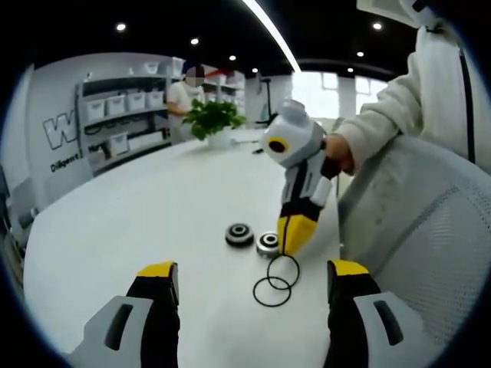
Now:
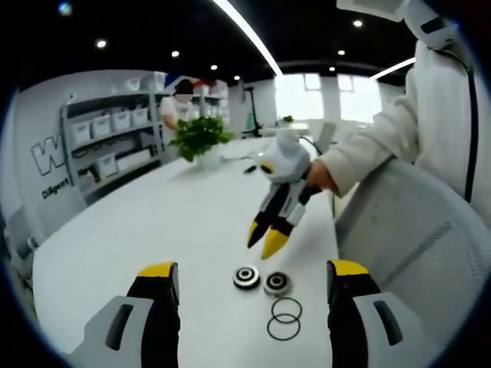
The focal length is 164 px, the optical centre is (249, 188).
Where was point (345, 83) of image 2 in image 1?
[362, 85]
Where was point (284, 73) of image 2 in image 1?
[302, 69]
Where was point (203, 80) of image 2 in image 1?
[221, 69]
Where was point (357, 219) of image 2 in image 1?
[361, 196]
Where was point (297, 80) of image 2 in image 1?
[315, 78]
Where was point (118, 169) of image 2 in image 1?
[129, 148]
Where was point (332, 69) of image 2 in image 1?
[350, 70]
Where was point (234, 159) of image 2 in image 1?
[245, 142]
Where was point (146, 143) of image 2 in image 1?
[159, 126]
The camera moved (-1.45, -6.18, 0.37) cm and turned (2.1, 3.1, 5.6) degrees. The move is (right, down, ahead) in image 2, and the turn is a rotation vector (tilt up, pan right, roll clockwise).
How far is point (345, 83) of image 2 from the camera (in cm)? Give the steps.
Same point in image 1: (362, 85)
Lens distortion: too large to triangulate
Depth ≈ 363.1 cm
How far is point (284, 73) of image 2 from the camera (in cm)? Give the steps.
Same point in image 1: (302, 69)
Lens distortion: too large to triangulate
Depth ≈ 415.5 cm
